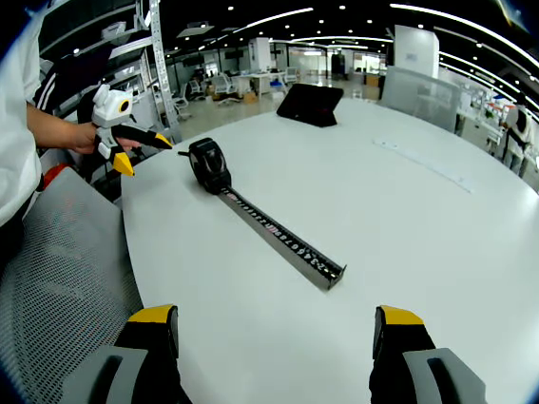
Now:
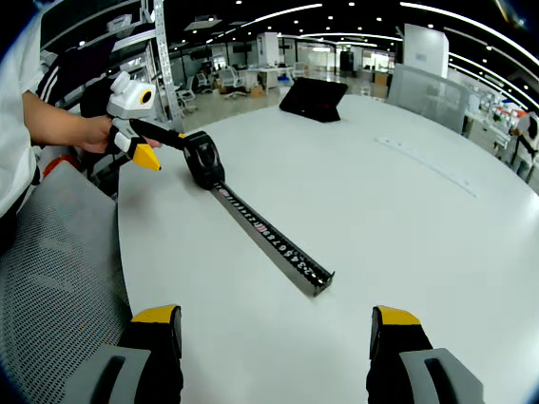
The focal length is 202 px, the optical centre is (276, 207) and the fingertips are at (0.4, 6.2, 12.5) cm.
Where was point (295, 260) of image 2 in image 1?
[308, 258]
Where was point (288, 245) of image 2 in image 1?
[300, 244]
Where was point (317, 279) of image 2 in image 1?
[330, 274]
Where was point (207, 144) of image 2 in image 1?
[214, 150]
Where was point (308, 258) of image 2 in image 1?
[320, 254]
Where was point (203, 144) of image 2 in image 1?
[211, 149]
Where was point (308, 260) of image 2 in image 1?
[320, 257]
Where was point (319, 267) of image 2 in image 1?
[331, 263]
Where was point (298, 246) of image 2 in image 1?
[310, 244]
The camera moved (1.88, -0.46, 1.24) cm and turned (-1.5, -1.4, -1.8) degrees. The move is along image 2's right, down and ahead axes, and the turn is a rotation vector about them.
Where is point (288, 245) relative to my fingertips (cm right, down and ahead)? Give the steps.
Same point in image 1: (300, 244)
Lens distortion: small
Without the rotation = (300, 244) rotated by (1.5, 1.4, 1.8) degrees = (304, 239)
Disparity in x = 304 - 288 = 16 px
Pixels from centre = 304 - 276 = 28 px
Depth = (focal length * move right - pixels from centre * move ahead) / disparity = (202 * 1.88 - 28 * 1.24) / 16 = (379.76 - 34.72) / 16 = 345.04 / 16 = 21.6 cm
Right of the camera = (x - centre x) * depth / focal length = (288 - 276) * 21.6 / 202 = 1.3 cm
Down from the camera = (y - centre y) * depth / focal length = (245 - 207) * 21.6 / 202 = 4.1 cm
From the fingertips = (right, down, depth) - fingertips = (1.3, 4.1, 21.6) - (0.4, 6.2, 12.5) = (0.9, -2.1, 9.1) cm
Between the fingers? no
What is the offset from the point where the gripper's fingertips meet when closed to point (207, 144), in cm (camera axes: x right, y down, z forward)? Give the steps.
Same point in image 1: (214, 150)
Lens distortion: too large to triangulate
Estimated depth ~ 29.4 cm
Right of the camera ~ -10.8 cm
Down from the camera ~ -9.9 cm
From the fingertips = (right, down, depth) - fingertips = (-10.8, -9.9, 29.4) - (0.4, 6.2, 12.5) = (-11.2, -16.1, 16.9) cm
Between the fingers? no
